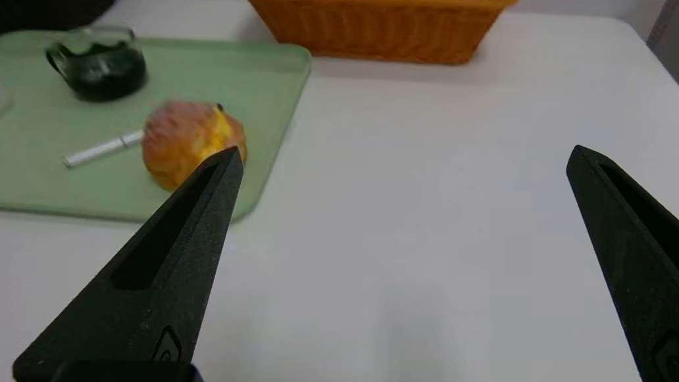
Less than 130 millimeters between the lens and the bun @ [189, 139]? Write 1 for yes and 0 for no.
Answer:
0
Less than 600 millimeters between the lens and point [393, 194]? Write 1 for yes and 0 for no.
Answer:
1
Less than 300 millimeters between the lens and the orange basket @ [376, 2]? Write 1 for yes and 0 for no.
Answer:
0
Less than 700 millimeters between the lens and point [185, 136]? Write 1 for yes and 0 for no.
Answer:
1
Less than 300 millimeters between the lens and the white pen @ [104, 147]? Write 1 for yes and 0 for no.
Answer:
0
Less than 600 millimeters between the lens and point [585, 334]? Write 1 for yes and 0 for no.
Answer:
1
